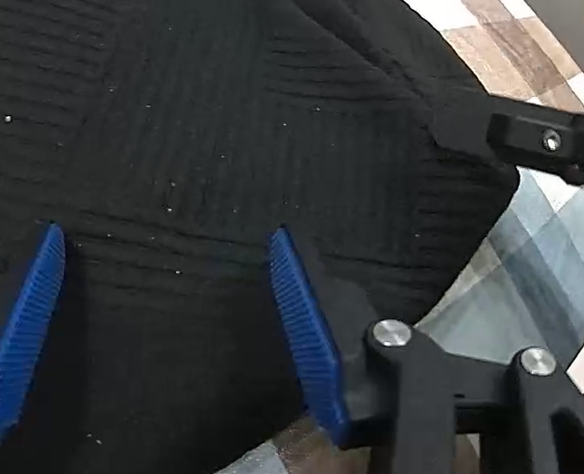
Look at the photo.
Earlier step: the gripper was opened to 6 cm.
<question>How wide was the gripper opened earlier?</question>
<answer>It was opened to 6 cm.</answer>
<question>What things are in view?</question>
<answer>A black ribbed fabric item, a checked cloth beneath it, and a black gripper with blue finger pads are in view.</answer>
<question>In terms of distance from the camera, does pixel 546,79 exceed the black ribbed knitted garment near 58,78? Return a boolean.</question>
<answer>true</answer>
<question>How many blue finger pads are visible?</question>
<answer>Two blue finger pads are visible.</answer>
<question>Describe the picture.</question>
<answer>A black gripper with blue ridged pads is over a dark ribbed fabric item lying on a checked cloth in brown, white and blue-grey.</answer>
